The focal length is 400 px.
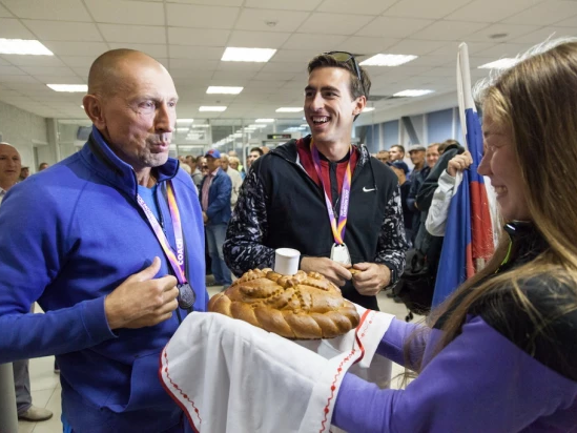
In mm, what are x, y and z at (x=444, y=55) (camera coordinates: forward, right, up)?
(7483, 2877, 2985)

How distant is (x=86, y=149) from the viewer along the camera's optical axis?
1.09 meters

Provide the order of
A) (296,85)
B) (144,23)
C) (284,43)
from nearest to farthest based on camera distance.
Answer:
(144,23) → (284,43) → (296,85)

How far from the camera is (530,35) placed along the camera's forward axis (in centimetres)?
649

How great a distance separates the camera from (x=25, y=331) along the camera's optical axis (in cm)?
88

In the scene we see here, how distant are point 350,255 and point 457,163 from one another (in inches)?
33.3

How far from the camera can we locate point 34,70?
7.47 meters

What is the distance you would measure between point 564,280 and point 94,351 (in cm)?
102

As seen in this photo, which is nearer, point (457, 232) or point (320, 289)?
point (320, 289)

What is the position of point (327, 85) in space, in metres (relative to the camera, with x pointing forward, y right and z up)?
(1.59, 0.15, 0.51)

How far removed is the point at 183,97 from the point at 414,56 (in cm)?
600

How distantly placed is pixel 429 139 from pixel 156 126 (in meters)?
14.0

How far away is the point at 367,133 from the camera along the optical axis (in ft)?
55.7

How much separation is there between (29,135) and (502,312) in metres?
14.8

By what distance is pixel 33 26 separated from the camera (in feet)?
17.2

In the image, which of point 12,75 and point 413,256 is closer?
point 413,256

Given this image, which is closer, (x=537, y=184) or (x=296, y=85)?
(x=537, y=184)

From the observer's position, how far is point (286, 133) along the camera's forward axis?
14.6 meters

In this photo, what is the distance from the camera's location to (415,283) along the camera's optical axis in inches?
119

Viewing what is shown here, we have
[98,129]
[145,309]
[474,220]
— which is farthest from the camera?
[474,220]

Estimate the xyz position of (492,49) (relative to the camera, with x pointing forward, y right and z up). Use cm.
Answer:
(725, 365, 298)

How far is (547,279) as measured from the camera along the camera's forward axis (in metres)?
0.62

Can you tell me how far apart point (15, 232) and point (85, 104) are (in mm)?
400
